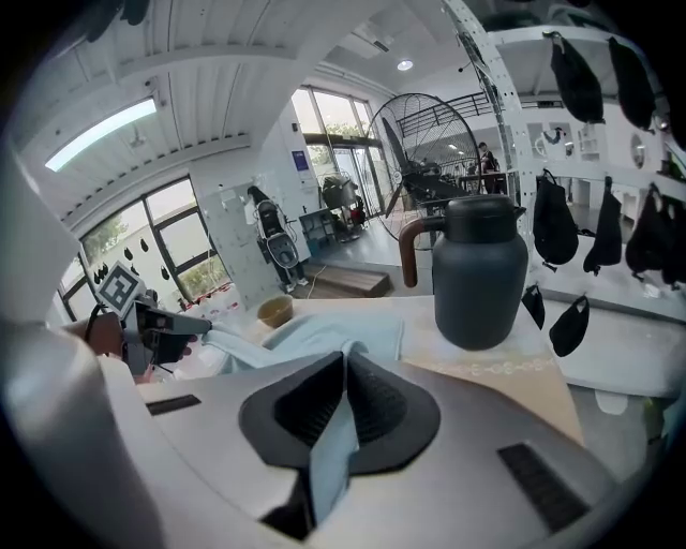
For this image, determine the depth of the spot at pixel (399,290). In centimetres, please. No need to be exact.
Roughly 170 cm from the viewpoint.
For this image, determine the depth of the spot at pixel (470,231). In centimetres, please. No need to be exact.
Roughly 16 cm from the viewpoint.
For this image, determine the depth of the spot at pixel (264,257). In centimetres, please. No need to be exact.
Roughly 255 cm from the viewpoint.
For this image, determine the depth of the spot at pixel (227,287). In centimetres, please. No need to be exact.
Roughly 226 cm from the viewpoint.
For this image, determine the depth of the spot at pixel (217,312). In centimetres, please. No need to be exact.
Roughly 218 cm from the viewpoint.
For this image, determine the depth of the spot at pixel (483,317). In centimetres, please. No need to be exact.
Roughly 18 cm from the viewpoint.
